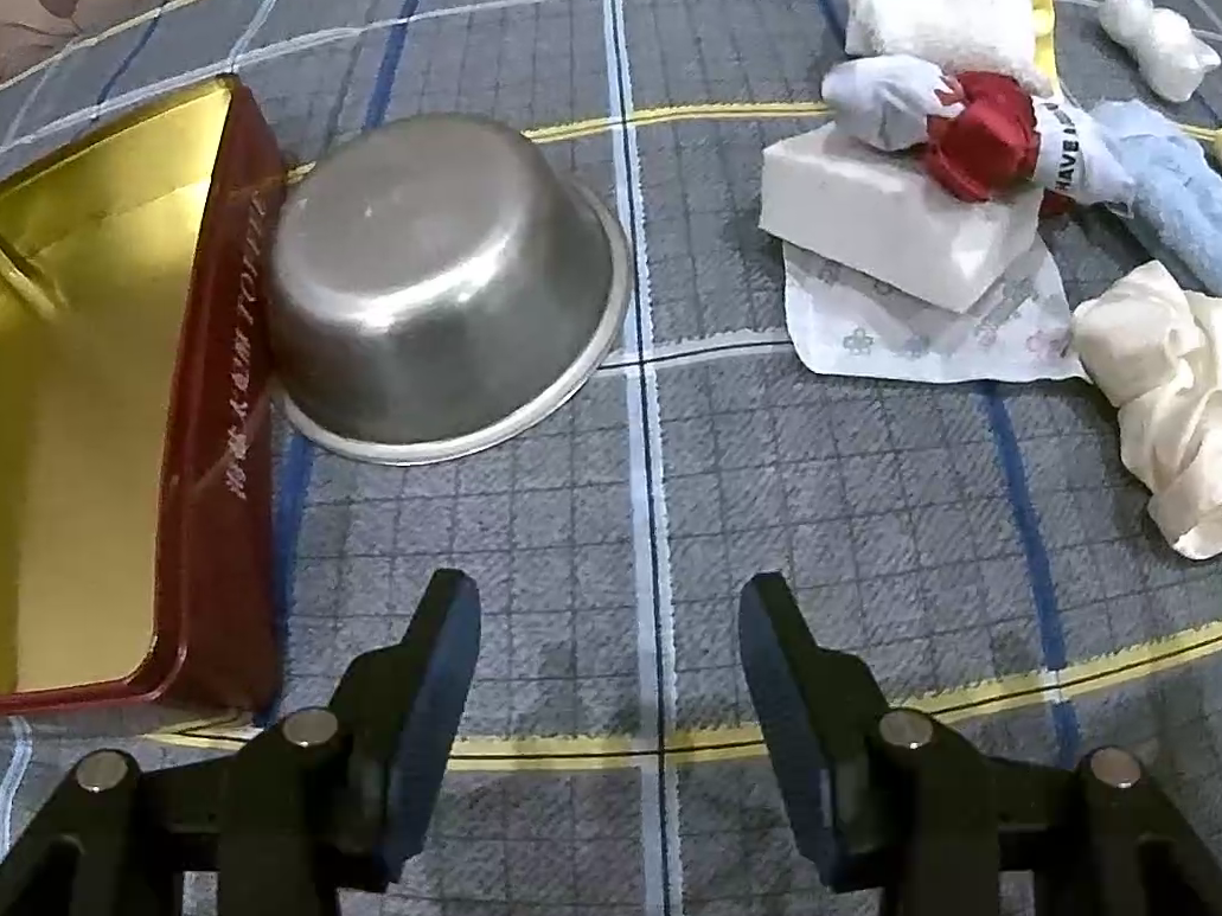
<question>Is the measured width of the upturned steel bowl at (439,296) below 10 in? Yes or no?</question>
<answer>Yes.</answer>
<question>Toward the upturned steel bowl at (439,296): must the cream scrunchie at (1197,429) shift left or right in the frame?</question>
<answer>left</answer>
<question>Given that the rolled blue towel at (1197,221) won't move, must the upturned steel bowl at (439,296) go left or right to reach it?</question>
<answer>right</answer>
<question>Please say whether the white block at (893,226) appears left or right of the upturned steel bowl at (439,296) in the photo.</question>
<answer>right</answer>
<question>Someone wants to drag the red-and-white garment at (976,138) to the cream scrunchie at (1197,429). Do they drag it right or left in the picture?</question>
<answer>right</answer>
